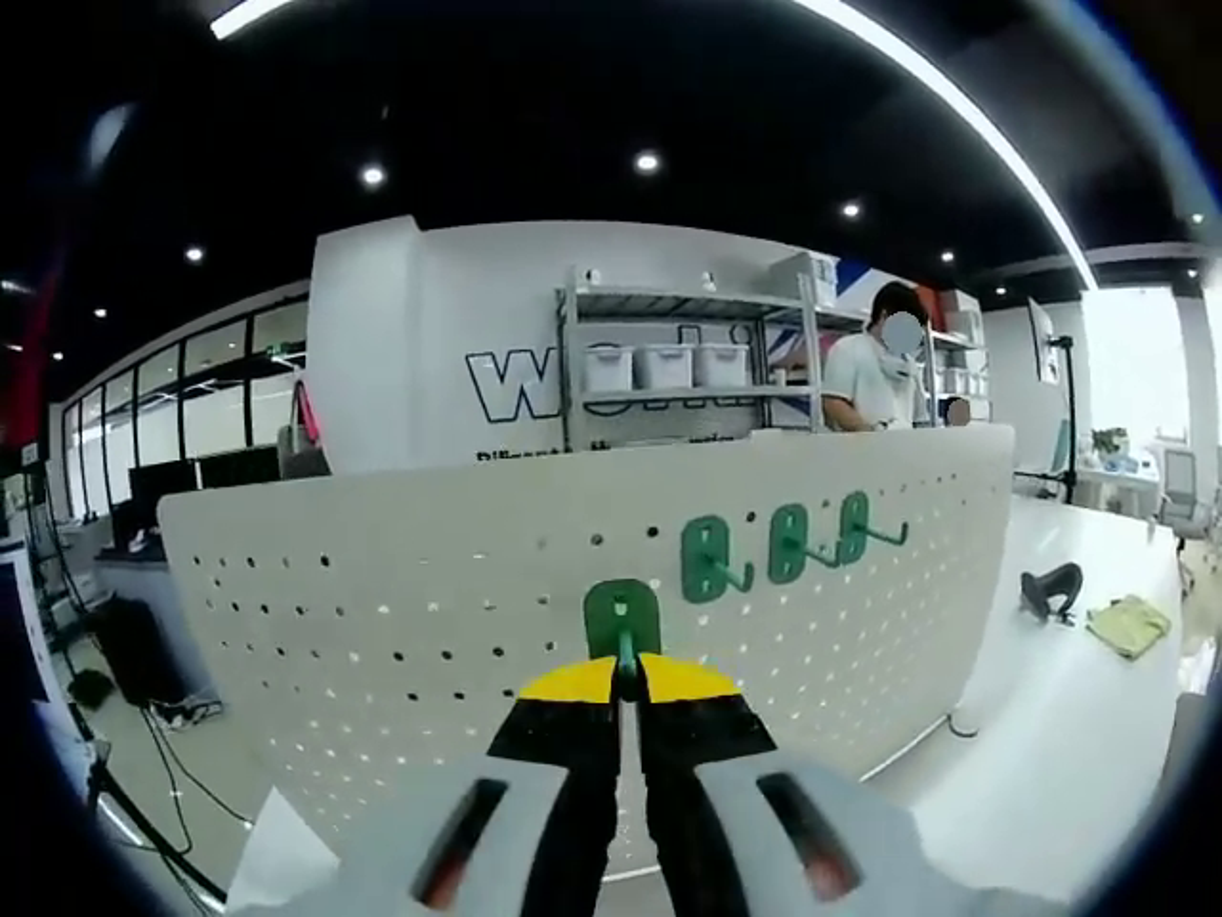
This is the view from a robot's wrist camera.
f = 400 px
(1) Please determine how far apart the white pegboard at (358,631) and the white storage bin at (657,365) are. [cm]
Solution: 206.6 centimeters.
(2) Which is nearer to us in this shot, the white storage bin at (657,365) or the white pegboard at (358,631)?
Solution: The white pegboard.
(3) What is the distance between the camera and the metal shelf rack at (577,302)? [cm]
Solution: 203.2 centimeters.
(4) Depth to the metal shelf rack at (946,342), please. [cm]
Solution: 286.8 centimeters.
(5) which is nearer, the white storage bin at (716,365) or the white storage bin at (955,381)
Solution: The white storage bin at (716,365).
